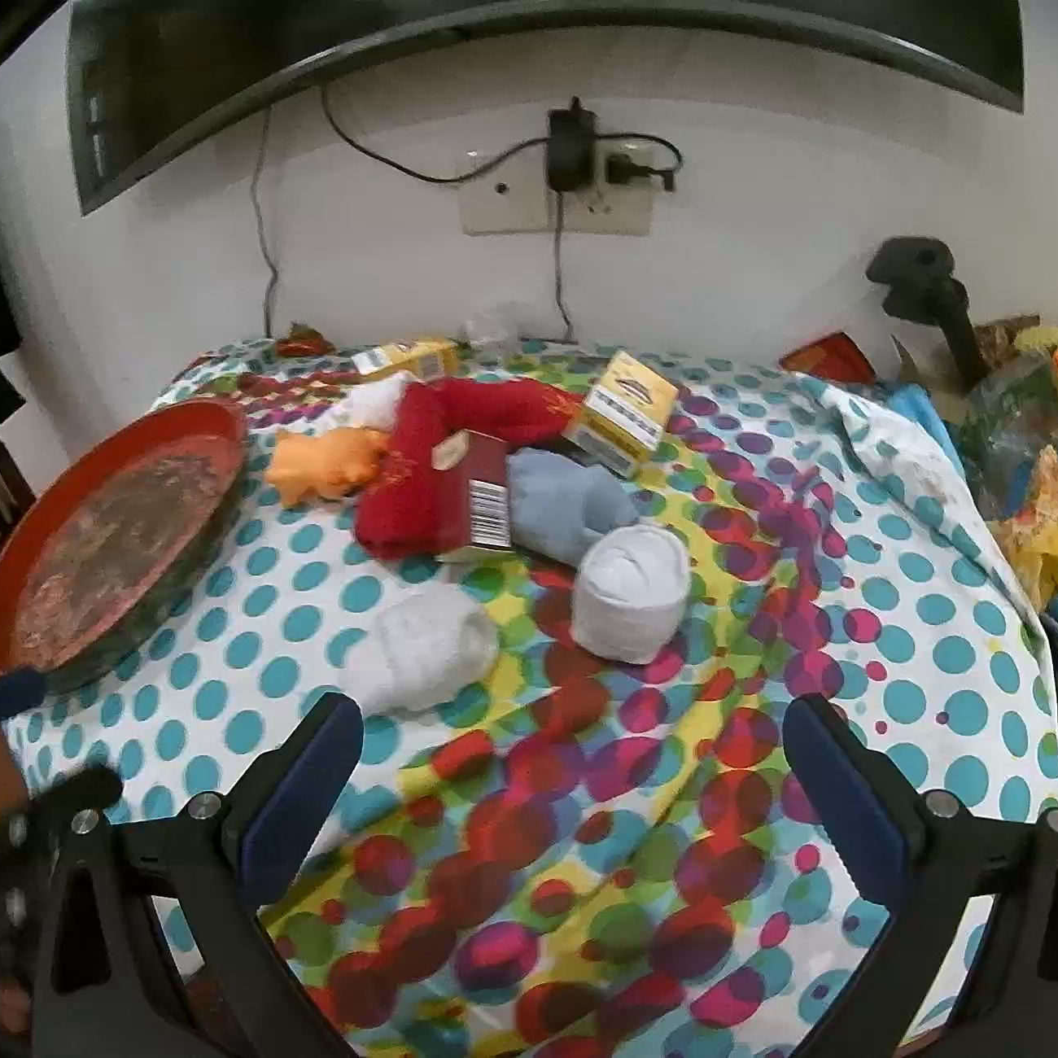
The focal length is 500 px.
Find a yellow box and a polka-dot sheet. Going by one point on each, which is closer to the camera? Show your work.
Yellow box: pixel (622, 420), depth: about 28.6 cm
Polka-dot sheet: pixel (581, 857), depth: about 14.9 cm
Comparison: 14.9 < 28.6
Closer to the camera: polka-dot sheet
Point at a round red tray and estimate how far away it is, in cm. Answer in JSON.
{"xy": [165, 509], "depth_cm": 31.2}
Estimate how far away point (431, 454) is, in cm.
25.8
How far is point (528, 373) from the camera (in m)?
0.413
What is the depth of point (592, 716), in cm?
19.8
